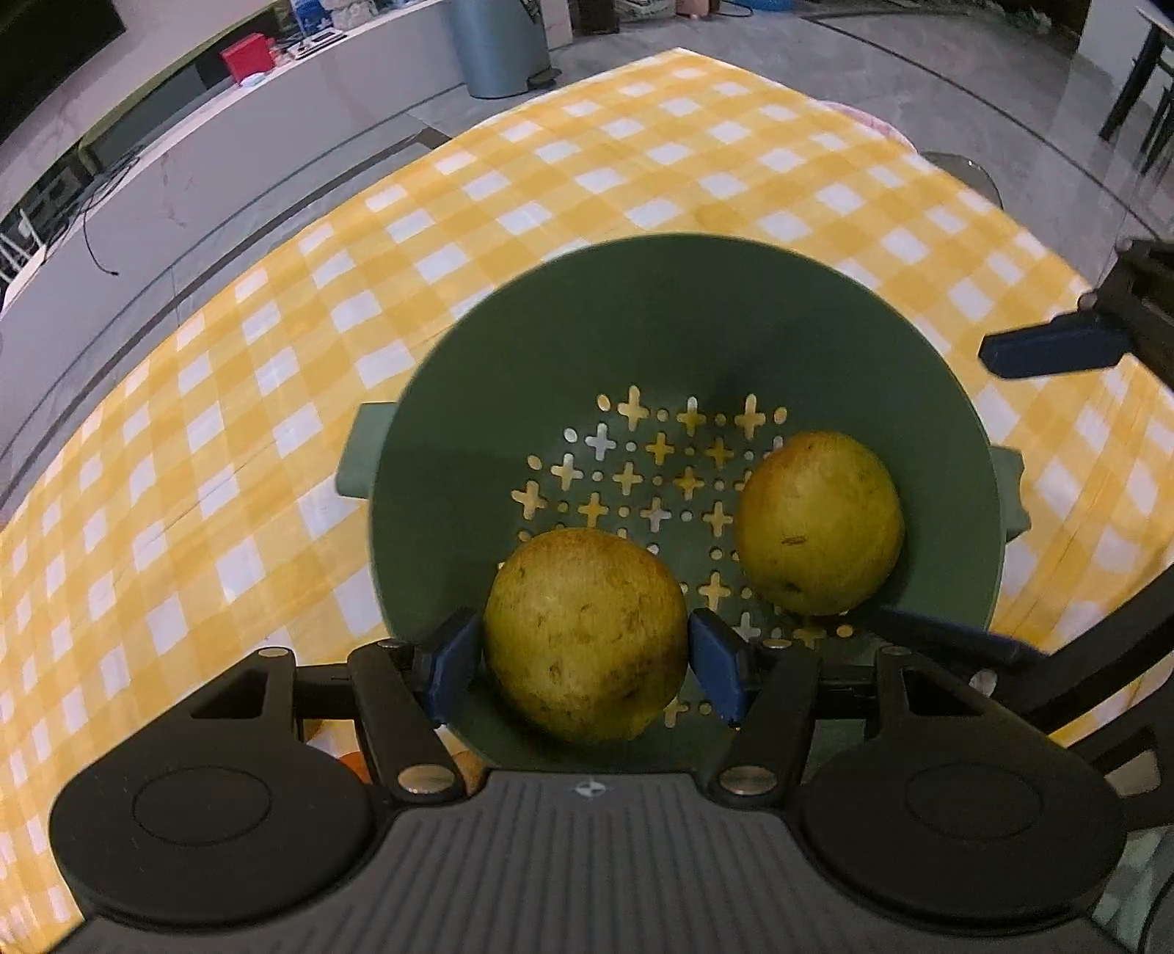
Towing the small brownish fruit near (585, 614) and the green colander away from the lens together, is the small brownish fruit near (585, 614) the trailing one?

Yes

Which wording, farther from or closer to, turns 'the small brownish fruit near (585, 614) is ___ the lens than the green colander' into an incorrect statement?

Farther from

